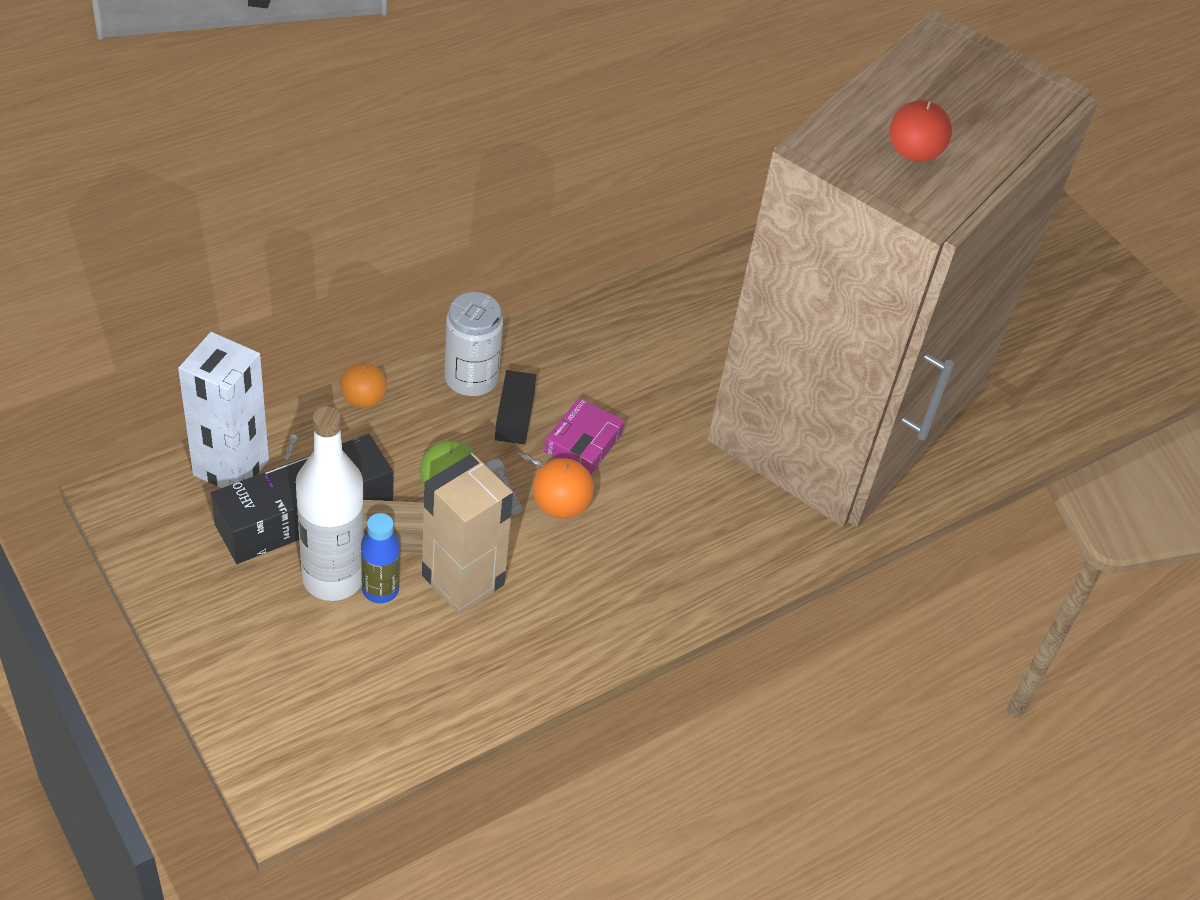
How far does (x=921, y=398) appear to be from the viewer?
2.127 meters

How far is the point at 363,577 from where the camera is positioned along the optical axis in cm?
207.1

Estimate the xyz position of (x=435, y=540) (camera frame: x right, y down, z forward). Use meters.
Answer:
(-0.195, 0.107, 2.039)

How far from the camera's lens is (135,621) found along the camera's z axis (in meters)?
2.045

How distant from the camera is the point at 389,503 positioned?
83.78 inches

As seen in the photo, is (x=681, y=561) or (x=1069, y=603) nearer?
(x=681, y=561)

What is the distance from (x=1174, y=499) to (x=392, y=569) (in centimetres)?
124.4

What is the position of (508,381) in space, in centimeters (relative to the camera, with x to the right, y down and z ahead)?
(-12.2, -9.1, 229.4)

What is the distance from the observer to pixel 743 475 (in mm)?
2277

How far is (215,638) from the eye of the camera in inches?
80.35

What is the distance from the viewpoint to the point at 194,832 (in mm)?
2599

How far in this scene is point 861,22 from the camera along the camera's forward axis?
4.049 meters

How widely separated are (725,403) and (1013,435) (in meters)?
0.428

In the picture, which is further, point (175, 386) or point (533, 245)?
point (533, 245)

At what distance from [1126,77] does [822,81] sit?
0.735m

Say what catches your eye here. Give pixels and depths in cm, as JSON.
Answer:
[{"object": "box", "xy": [584, 435], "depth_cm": 225.6}]

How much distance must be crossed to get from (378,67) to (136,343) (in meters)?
0.938

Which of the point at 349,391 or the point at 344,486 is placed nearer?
the point at 344,486
